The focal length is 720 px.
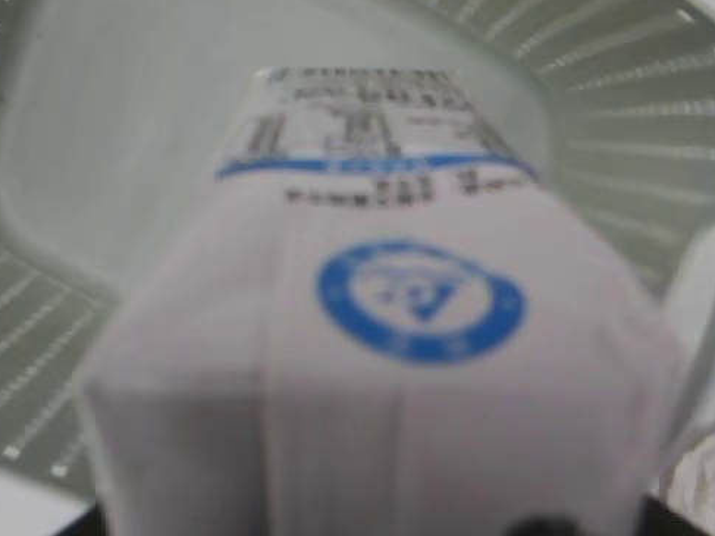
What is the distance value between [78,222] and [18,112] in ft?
0.121

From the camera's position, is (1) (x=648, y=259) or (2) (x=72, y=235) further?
(2) (x=72, y=235)

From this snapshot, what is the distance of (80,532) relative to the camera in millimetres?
76

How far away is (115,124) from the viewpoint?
0.743ft

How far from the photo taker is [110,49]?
0.222 m

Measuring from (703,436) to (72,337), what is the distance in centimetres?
21.3

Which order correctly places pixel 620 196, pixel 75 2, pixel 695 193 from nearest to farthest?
pixel 695 193
pixel 620 196
pixel 75 2

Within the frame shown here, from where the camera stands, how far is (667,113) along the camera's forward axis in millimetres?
177

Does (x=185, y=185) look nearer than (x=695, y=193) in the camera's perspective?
No

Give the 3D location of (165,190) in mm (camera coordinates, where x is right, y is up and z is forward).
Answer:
(-61, 25, 230)

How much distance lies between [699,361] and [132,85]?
20.7 centimetres

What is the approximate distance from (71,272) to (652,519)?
204mm

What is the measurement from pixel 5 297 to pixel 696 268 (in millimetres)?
220

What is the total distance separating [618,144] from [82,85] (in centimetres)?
15.9

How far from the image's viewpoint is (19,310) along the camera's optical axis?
22.2 cm

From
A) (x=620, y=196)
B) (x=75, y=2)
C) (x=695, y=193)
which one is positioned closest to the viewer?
(x=695, y=193)

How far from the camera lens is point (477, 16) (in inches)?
8.02

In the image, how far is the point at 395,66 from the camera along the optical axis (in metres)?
0.224

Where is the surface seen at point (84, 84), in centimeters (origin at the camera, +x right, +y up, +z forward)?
(-8.3, 5.6, 22.4)

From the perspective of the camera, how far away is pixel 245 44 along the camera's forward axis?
22.2 cm

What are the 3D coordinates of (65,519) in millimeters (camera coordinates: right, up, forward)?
(-98, -85, 247)

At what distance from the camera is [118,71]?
223mm

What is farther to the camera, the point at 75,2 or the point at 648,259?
the point at 75,2
